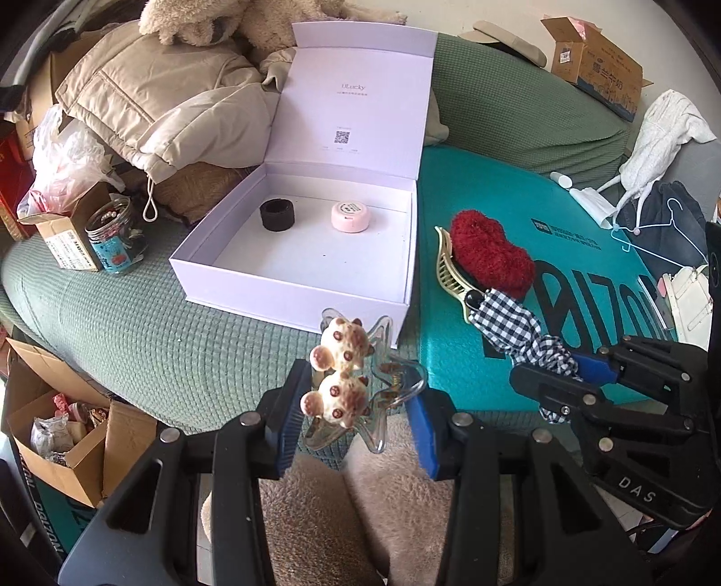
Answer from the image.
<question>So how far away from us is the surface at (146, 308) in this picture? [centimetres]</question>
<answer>24.4 cm</answer>
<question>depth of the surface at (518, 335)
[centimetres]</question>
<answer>12.6 cm</answer>
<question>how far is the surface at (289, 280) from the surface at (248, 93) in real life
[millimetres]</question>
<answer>263 mm</answer>
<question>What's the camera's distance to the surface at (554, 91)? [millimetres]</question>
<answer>464 mm</answer>
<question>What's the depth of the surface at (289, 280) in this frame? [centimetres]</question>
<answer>28.5 cm</answer>
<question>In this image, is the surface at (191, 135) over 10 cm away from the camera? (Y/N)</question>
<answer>Y</answer>
